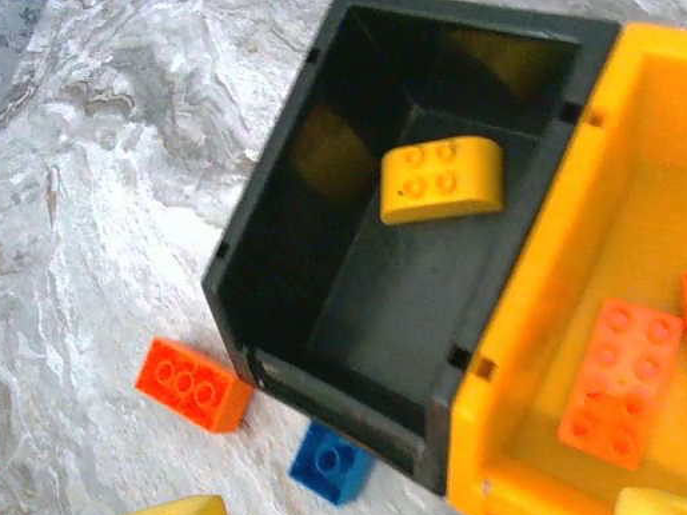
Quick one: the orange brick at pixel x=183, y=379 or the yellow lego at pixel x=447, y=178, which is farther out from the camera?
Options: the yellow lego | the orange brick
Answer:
the orange brick
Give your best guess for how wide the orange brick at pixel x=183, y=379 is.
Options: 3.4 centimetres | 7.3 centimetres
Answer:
3.4 centimetres
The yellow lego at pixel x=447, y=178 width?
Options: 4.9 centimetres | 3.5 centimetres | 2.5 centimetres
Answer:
3.5 centimetres
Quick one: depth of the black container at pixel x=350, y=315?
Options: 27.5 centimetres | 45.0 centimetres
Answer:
27.5 centimetres
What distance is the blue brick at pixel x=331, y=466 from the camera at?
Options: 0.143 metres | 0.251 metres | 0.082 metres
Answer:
0.251 metres
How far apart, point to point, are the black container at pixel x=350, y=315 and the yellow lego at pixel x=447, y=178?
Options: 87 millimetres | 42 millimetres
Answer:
87 millimetres
